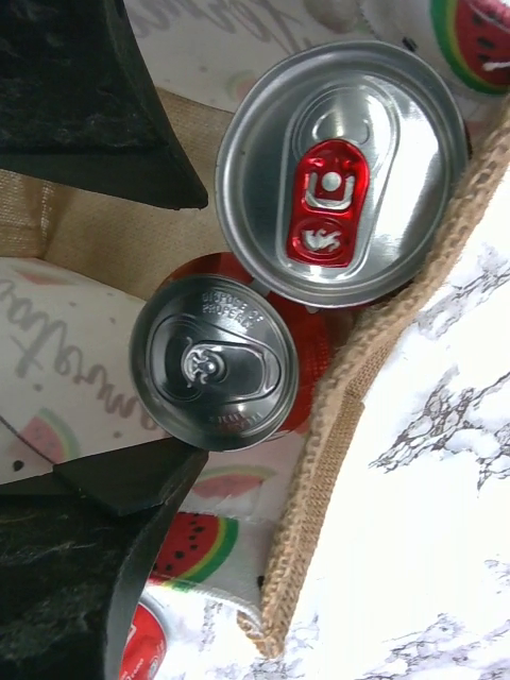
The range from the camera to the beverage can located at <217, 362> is 120 millimeters.
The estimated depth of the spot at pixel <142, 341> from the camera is 129 millimeters.
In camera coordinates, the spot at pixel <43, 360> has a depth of 170 millimeters.
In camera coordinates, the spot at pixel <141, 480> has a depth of 107 millimeters.
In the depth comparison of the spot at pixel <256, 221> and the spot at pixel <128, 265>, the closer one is the spot at pixel <256, 221>.
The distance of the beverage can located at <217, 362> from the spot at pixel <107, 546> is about 57 millimeters.
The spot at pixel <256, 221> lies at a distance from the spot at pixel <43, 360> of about 121 millimeters.
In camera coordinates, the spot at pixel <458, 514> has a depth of 227 millimeters.
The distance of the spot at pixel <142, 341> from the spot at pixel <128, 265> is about 133 millimeters.
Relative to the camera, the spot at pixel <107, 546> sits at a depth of 74 millimeters.
